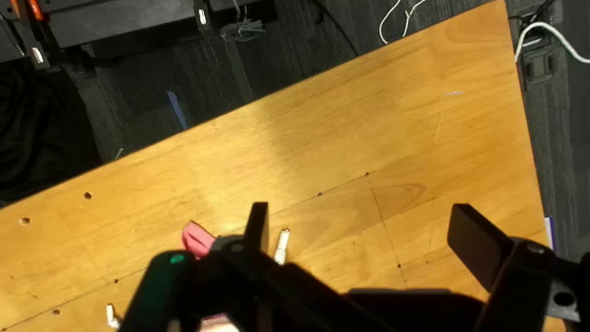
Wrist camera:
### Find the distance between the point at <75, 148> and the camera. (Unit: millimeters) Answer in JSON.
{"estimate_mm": 1175}

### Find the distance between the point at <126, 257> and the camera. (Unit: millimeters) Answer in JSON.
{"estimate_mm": 438}

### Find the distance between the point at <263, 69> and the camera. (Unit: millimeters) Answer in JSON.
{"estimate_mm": 1240}

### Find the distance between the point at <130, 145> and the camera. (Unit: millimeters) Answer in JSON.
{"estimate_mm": 1264}

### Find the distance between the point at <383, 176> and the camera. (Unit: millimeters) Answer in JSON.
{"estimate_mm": 451}

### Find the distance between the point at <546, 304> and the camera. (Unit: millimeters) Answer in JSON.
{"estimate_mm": 84}

